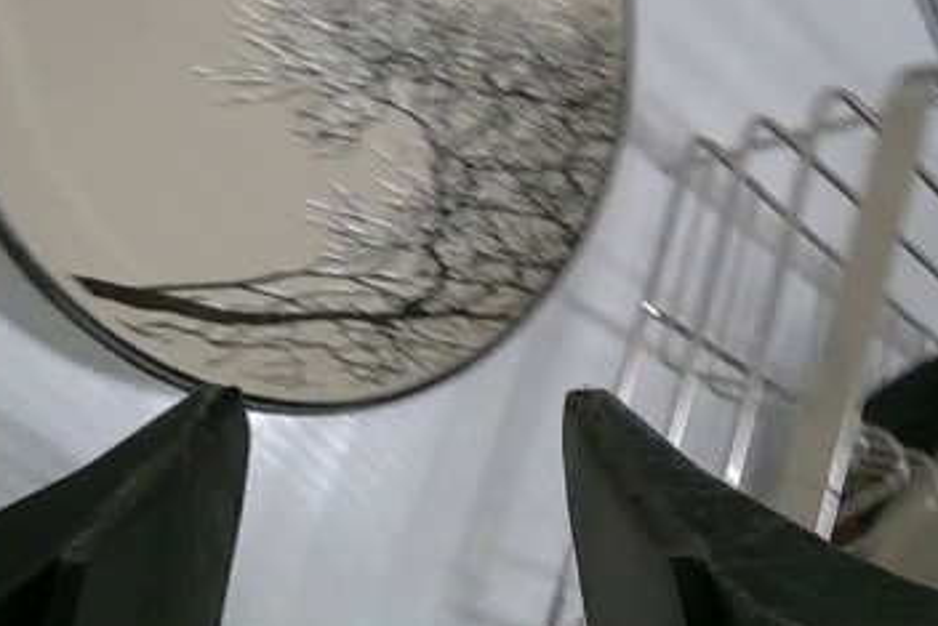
[request] lateral delta fingertips to the tree plate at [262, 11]
[millimeters] Reply in plain English.
[reply] 40 millimeters to the left to line up with the tree plate.
[request] What is the remaining forward travel for the fingers to reach the tree plate, in millimeters? Tell me briefly.
[reply] The tree plate is 144 millimeters ahead.
